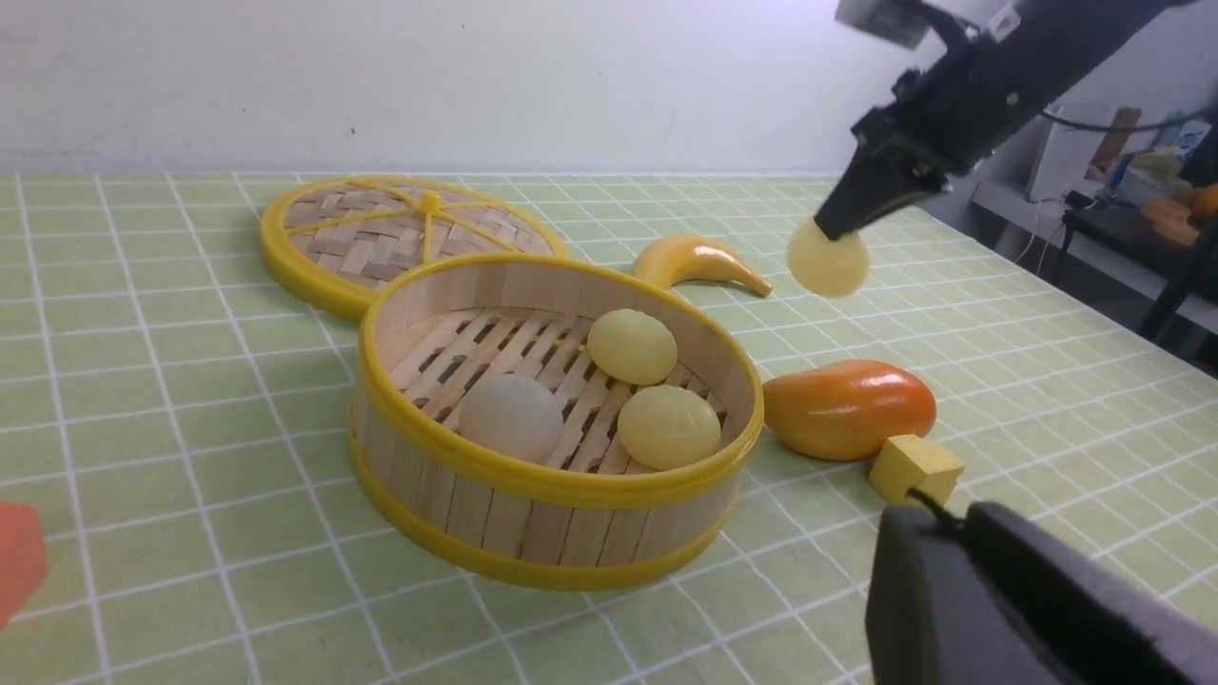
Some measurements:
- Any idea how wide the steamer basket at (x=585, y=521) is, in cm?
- 19.5 centimeters
